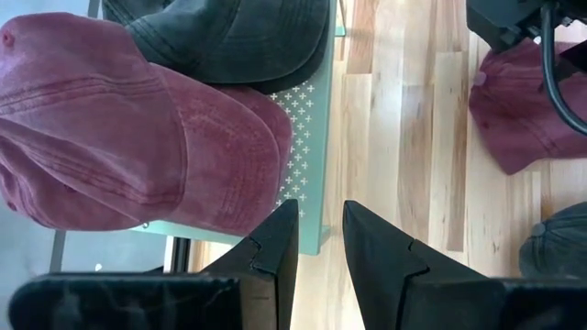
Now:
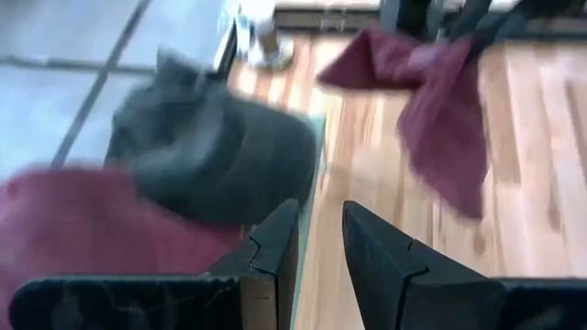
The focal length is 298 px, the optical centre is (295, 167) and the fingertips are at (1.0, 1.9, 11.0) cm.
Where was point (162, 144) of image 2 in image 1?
[156, 3]
